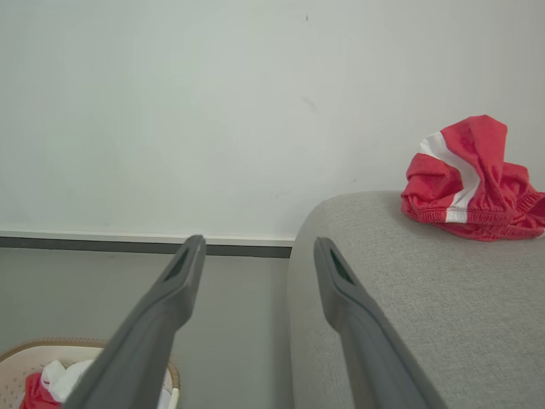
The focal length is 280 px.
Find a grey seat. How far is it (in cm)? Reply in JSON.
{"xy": [504, 310], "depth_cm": 22.7}
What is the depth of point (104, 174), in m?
0.720
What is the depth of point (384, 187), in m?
0.711
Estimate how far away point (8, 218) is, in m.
0.807
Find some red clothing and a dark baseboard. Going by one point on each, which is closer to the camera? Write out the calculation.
Red clothing: at (471, 195), depth ≈ 27.8 cm
Dark baseboard: at (93, 246), depth ≈ 84.1 cm
Comparison: 27.8 < 84.1
Closer: red clothing
